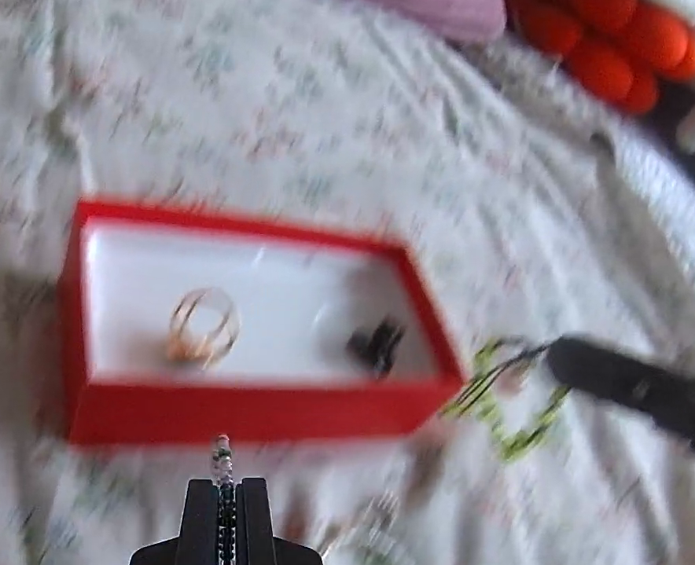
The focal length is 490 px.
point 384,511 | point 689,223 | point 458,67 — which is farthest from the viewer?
point 689,223

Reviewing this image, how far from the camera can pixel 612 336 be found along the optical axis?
0.48 m

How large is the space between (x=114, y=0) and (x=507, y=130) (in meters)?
0.40

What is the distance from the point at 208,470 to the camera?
23.2cm

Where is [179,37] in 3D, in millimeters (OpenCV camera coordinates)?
(-117, -185, 390)

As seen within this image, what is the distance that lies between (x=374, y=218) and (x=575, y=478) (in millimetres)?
226

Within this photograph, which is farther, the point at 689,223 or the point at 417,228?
the point at 689,223

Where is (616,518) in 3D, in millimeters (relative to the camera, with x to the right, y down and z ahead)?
(192, 153, 343)

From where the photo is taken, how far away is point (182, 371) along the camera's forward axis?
0.22 m

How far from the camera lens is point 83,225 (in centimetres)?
21.9

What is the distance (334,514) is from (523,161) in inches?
17.09

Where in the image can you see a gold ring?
[203, 328]

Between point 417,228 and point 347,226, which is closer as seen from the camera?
point 347,226

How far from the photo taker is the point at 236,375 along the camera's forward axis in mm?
233

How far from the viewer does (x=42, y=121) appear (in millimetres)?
313

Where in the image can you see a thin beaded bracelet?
(221, 460)

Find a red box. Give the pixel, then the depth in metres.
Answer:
(235, 414), 0.221 metres

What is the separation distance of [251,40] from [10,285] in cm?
29.2

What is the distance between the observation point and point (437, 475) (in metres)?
0.29

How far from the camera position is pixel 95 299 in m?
0.22
